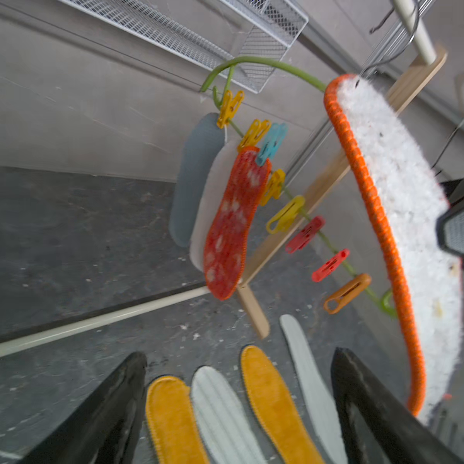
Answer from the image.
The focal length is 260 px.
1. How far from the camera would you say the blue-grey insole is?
Measured from the camera, the blue-grey insole is 39.7 cm away.
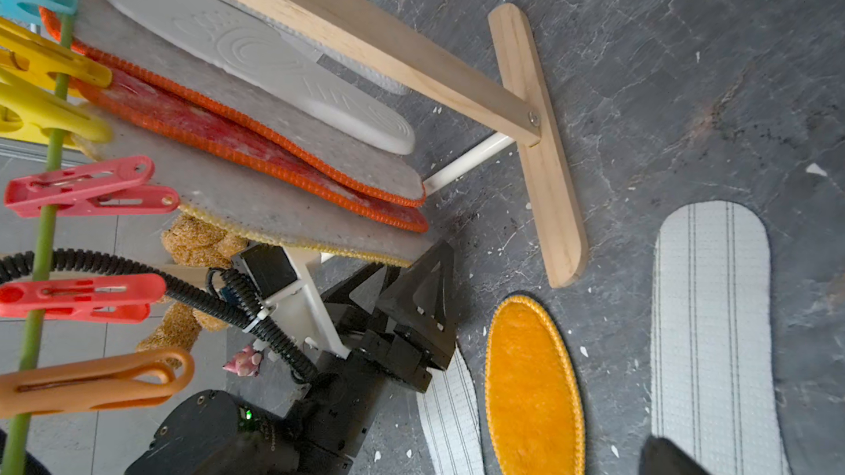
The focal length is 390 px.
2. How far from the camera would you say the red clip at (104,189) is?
Measured from the camera, the red clip at (104,189) is 16.2 cm away.
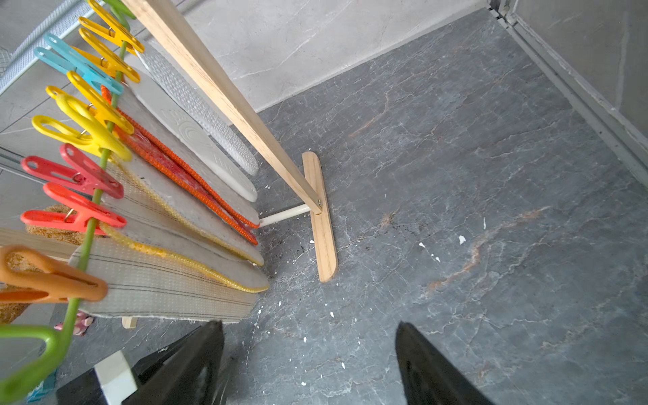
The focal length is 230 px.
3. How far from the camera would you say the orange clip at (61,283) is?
Measured from the camera, the orange clip at (61,283) is 12.8 cm away.
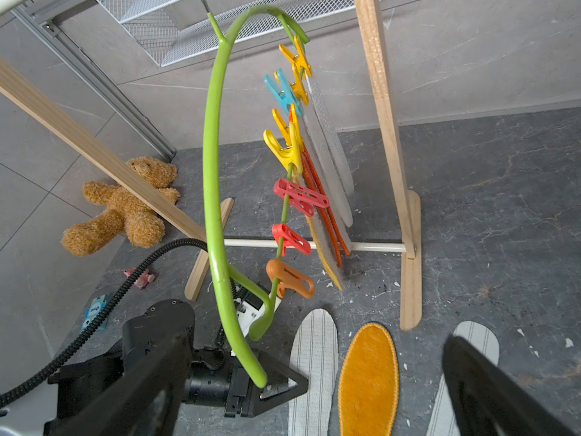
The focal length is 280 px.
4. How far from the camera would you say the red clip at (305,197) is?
Measured from the camera, the red clip at (305,197) is 27.4 cm away.
